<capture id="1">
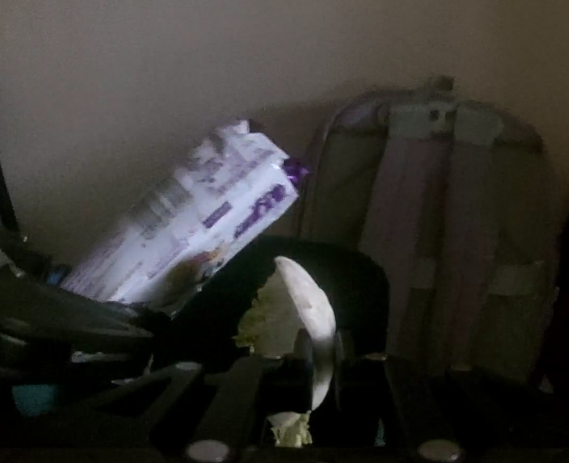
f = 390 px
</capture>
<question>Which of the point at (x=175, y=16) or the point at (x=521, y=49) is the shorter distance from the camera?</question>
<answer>Should be the point at (x=521, y=49).</answer>
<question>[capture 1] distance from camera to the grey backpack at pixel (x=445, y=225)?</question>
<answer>I'd estimate 41.7 centimetres.</answer>
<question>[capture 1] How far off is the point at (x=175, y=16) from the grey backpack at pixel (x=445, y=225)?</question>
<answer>Close to 47.7 centimetres.</answer>
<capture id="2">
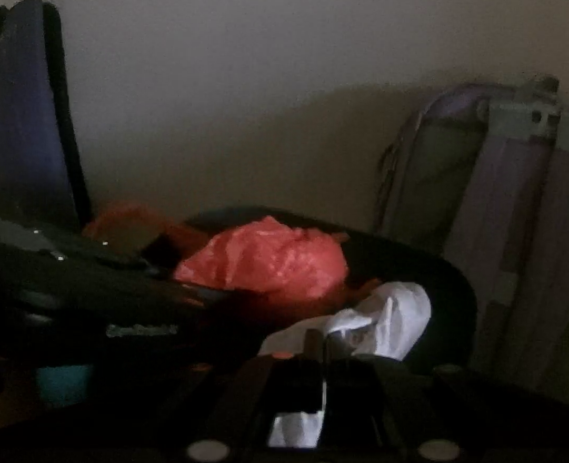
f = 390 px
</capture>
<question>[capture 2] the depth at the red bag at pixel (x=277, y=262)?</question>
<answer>Somewhere near 18.2 centimetres.</answer>
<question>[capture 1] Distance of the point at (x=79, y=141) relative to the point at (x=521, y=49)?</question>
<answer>roughly 73.5 centimetres</answer>
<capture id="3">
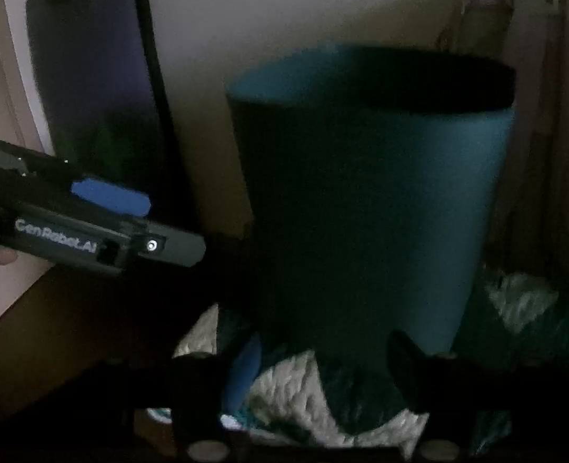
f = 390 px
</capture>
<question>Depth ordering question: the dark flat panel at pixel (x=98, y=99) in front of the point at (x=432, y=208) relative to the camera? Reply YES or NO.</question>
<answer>NO</answer>
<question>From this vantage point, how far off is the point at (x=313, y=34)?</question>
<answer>Roughly 68.3 centimetres from the viewpoint.</answer>
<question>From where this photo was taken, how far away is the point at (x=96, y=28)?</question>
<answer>The point at (x=96, y=28) sits about 80.8 centimetres away.</answer>
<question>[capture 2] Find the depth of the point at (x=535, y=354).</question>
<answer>Estimated at 32.0 centimetres.</answer>
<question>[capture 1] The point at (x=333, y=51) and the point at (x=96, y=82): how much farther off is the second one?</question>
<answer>Just about 10.0 centimetres.</answer>
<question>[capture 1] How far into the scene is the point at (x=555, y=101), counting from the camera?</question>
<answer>42.9 centimetres.</answer>
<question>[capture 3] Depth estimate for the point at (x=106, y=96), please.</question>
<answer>It's 91.9 centimetres away.</answer>
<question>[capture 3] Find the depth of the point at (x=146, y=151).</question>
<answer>Somewhere near 99.0 centimetres.</answer>
